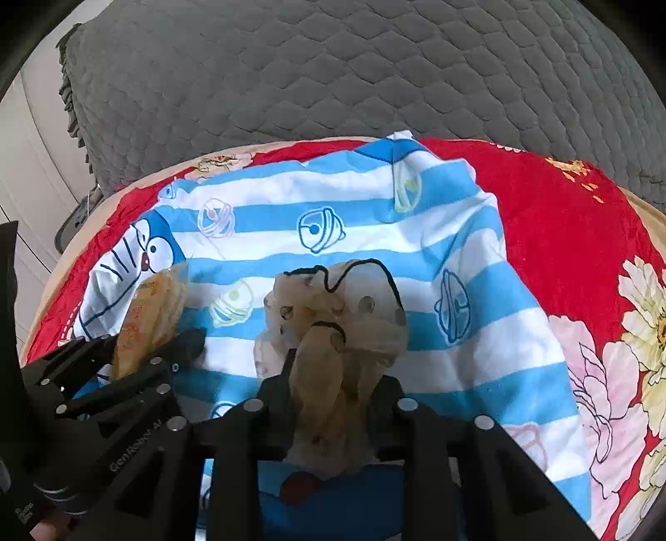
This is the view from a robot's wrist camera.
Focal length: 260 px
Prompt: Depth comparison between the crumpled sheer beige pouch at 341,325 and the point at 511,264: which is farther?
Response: point at 511,264

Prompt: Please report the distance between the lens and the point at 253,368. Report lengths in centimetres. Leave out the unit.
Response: 14

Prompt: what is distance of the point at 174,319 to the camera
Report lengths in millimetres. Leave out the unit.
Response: 140

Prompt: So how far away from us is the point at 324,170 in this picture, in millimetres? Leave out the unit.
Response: 162

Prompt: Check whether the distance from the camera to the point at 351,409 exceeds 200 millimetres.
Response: no

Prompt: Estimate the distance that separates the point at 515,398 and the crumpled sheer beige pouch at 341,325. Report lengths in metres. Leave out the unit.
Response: 0.07

